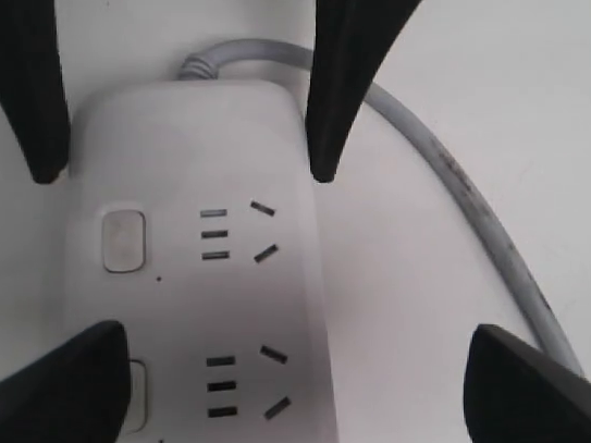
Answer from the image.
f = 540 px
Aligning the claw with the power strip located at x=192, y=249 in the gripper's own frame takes 3.1 centimeters to the left and 1.5 centimeters up.
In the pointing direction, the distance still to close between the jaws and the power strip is 4.7 centimeters.
